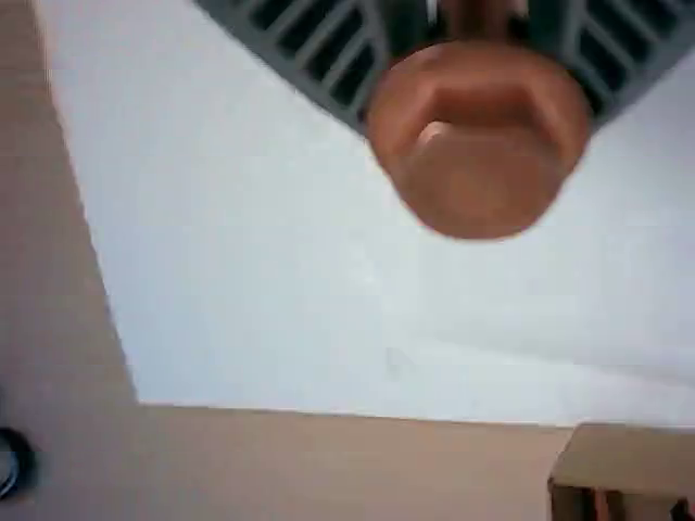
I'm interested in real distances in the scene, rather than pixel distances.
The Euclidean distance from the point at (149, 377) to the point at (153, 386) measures 0.6 centimetres.
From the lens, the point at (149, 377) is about 29.5 centimetres away.
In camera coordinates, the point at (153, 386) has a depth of 29.6 centimetres.
